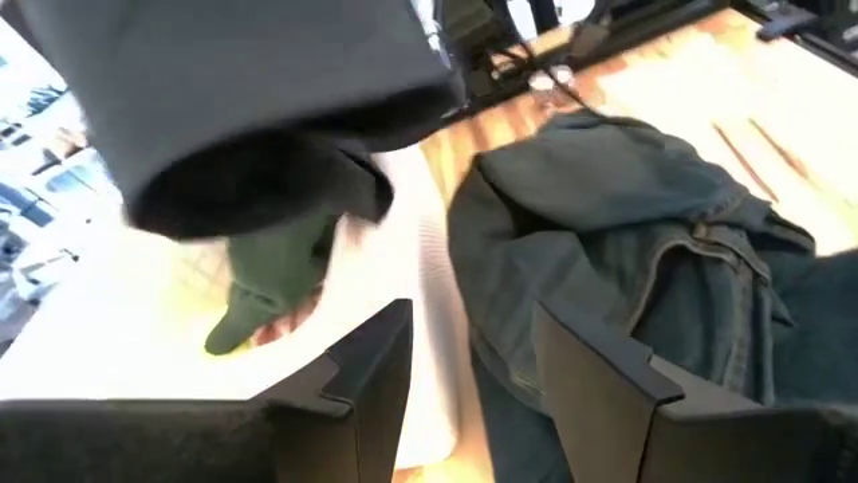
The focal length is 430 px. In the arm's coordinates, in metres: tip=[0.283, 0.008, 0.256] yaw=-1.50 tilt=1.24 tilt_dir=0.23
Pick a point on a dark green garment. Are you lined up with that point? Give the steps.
Dark green garment: pixel (275, 269)
Where the gripper would land, going straight down: below the image
Error right in the image ≈ -0.193 m
Error up in the image ≈ 0.181 m
Image right, in the arm's axes = (cos(yaw), sin(yaw)) = (cos(-1.50), sin(-1.50)) = (0.071, -0.997)
Image up, in the arm's axes = (-sin(yaw), cos(yaw)) = (0.997, 0.071)
Move = error right × image right + error up × image up = -0.193 × (0.071, -0.997) + 0.181 × (0.997, 0.071) = (0.167, 0.205) m
Target = tip + move = (0.283, 0.008) + (0.167, 0.205) = (0.450, 0.213) m
Distance to move = √(0.167² + 0.205²) = 0.264 m
Lined up (within 0.02 m)? 0.264 ≥ 0.02, so no
